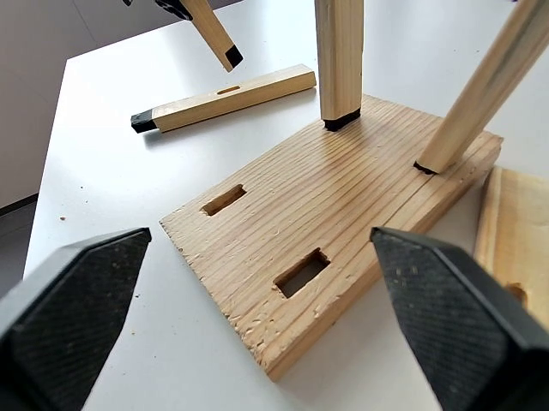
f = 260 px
deeper object, the point at (391, 397) vs the point at (146, 354): the point at (146, 354)
the point at (198, 268) depth estimate: 6.6 inches
distance the point at (146, 354) to the point at (304, 201): 5.6 inches
straight-line distance the point at (198, 268) to the point at (345, 14): 7.9 inches
distance between the point at (391, 397) and the point at (328, 229): 3.7 inches
